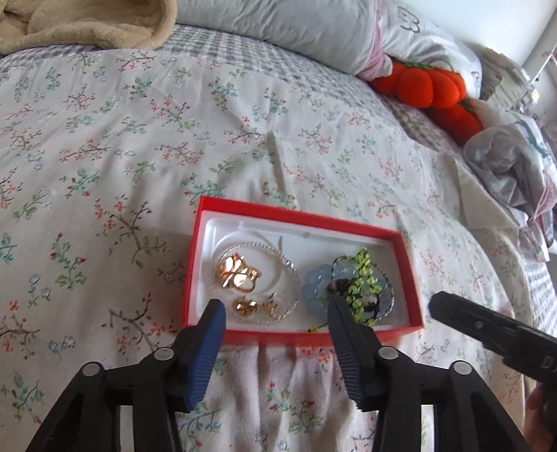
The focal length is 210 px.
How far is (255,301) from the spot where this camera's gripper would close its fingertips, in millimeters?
45

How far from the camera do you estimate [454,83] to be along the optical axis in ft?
1.893

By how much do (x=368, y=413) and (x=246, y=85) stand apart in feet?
1.462

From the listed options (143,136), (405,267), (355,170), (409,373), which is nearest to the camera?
(409,373)

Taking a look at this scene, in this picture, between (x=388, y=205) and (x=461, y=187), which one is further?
(x=461, y=187)

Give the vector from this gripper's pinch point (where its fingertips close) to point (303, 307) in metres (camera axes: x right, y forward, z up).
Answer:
(0.017, 0.045, -0.017)

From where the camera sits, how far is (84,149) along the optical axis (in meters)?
0.216

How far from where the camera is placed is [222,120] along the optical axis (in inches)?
13.14

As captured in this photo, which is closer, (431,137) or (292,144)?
(292,144)

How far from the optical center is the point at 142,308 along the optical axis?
0.541 feet

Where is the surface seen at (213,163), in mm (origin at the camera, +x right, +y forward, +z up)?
(-75, 277, 81)

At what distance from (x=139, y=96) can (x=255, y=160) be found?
214 mm

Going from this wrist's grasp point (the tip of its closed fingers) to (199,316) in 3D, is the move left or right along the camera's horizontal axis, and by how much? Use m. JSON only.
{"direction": "left", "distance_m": 0.049}

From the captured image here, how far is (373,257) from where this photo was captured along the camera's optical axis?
0.712 ft

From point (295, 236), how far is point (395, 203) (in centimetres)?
22.4

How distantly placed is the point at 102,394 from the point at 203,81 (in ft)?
1.297

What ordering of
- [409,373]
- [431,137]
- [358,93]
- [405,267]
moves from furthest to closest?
1. [431,137]
2. [358,93]
3. [405,267]
4. [409,373]

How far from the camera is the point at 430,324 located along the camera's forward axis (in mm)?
254

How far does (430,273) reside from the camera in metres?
0.301

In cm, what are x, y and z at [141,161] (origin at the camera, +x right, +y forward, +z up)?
(-14.9, 23.8, 7.9)

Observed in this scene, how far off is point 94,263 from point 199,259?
9.5cm

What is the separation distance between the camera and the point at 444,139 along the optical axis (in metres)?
0.591

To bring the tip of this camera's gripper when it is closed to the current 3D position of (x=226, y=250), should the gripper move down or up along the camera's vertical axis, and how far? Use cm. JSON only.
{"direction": "up", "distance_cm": 2.2}

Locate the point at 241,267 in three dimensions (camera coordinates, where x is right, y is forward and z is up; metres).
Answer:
(-0.026, 0.174, -0.023)

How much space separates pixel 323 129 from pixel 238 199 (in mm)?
224

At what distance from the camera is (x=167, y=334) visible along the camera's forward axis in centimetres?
16.5
